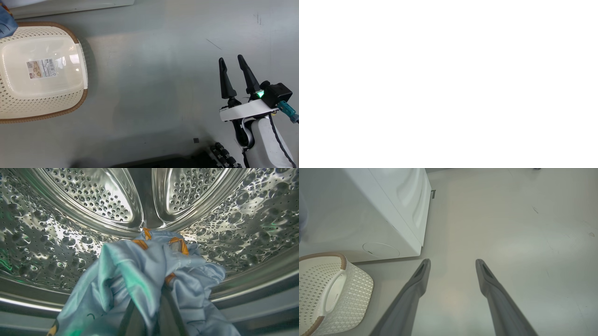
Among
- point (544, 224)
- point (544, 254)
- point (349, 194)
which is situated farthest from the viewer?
point (544, 224)

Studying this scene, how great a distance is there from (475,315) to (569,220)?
0.48 m

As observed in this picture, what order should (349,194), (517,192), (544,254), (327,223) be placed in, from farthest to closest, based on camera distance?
(517,192)
(544,254)
(327,223)
(349,194)

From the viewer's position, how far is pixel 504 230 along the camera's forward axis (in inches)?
17.24

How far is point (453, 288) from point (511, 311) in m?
0.31

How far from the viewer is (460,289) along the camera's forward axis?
0.36 m

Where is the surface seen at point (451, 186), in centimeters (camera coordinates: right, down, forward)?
(2.6, -45.3, 67.6)

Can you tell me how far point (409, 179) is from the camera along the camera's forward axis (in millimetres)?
391

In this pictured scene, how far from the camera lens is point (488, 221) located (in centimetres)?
47.7

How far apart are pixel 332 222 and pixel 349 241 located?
0.08m

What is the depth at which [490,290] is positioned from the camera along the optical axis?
7.8cm

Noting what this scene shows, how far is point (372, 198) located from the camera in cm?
22.1

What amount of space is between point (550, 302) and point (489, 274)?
1.082 ft

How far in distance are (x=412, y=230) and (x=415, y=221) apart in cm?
4.9

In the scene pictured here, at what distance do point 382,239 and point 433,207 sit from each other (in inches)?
14.83

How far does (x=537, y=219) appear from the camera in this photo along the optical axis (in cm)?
43.1

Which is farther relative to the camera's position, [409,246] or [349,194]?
[409,246]

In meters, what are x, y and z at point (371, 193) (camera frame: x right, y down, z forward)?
(-0.147, -0.134, 0.220)

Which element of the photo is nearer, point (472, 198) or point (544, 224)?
point (544, 224)

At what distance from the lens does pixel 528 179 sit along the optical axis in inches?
22.07

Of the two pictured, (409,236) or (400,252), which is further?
(400,252)

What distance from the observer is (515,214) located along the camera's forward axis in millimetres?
466

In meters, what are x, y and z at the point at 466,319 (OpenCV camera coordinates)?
(0.053, 0.161, 0.318)
